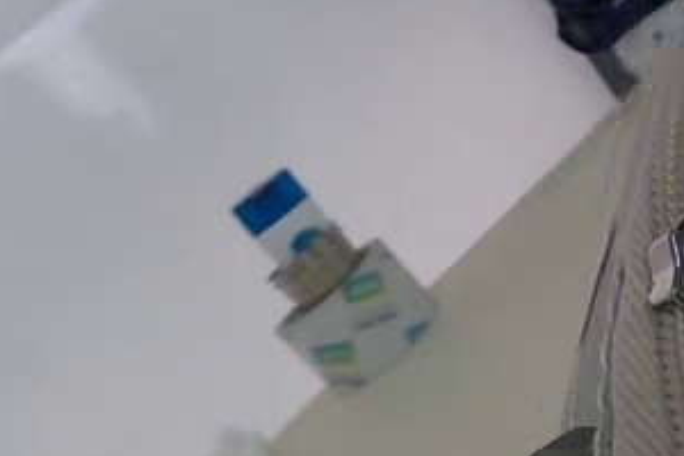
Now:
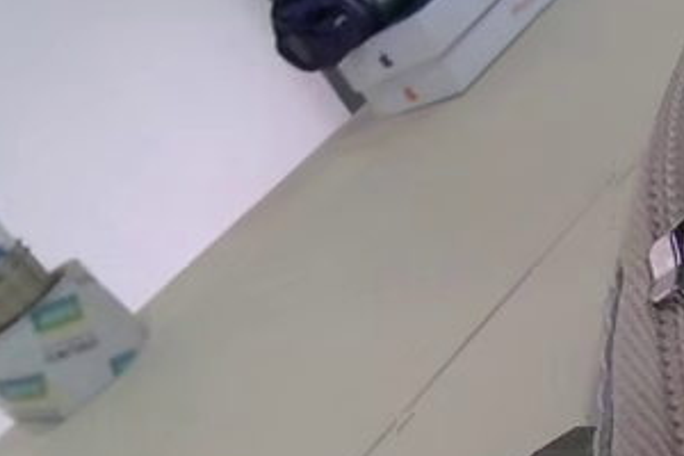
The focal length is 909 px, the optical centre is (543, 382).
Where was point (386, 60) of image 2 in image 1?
[660, 35]
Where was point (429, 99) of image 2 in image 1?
out of view
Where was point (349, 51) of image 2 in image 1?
[626, 31]
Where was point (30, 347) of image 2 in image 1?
[341, 317]
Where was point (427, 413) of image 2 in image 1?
out of view
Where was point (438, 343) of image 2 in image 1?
out of view
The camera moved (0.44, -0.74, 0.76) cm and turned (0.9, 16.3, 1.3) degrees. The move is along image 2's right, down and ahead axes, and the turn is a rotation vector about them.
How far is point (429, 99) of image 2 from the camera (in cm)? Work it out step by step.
Match in image 1: out of view, so can't triangulate
Depth ≈ 59.4 cm
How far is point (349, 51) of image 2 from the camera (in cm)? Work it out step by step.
Match in image 1: (626, 31)
Lens distortion: small
Without the rotation = (626, 31) rotated by (-0.9, -16.3, -1.3) degrees = (357, 43)
Disparity in x = 357 - 349 = 8 px, too small to triangulate
Depth ≈ 57.5 cm
